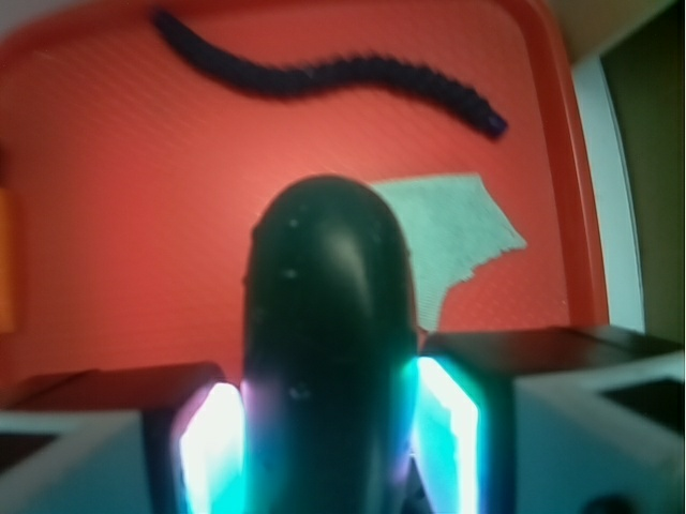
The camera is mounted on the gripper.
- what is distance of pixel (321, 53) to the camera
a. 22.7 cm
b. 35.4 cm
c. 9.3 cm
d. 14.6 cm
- a
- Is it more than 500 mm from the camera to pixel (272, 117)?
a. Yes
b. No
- b
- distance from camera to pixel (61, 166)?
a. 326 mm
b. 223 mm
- b
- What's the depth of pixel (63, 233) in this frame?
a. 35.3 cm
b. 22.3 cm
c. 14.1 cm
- b
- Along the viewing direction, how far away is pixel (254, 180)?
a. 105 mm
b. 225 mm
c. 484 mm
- b
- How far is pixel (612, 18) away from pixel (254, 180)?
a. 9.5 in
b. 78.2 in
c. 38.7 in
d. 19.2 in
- a
